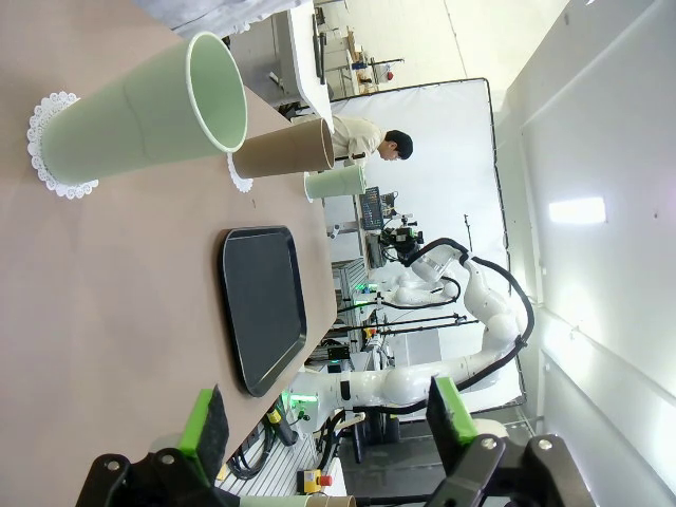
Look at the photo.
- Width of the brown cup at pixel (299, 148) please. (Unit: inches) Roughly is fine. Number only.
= 3
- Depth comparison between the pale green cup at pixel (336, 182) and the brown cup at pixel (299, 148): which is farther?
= pale green cup
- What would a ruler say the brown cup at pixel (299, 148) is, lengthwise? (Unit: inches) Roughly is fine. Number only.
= 7
